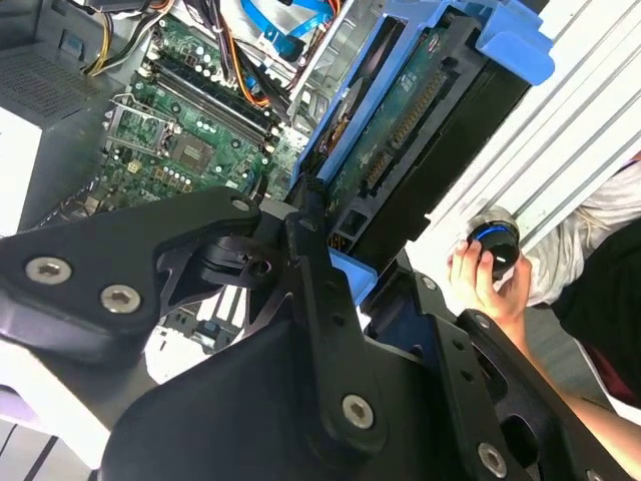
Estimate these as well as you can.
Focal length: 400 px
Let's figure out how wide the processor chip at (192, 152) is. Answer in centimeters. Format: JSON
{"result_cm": 4.2}
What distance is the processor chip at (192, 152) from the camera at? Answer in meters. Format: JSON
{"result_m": 0.466}
